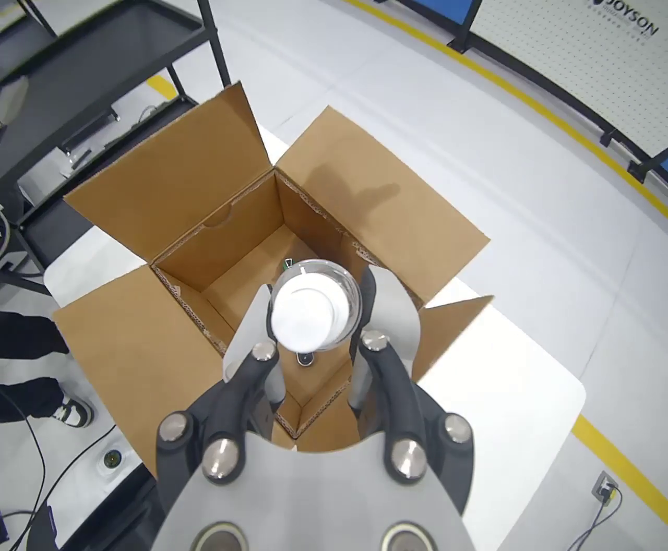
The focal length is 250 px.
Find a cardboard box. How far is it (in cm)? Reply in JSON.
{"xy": [198, 200], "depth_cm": 33.7}
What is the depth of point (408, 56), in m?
1.567
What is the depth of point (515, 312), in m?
1.120
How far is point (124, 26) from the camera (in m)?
0.572
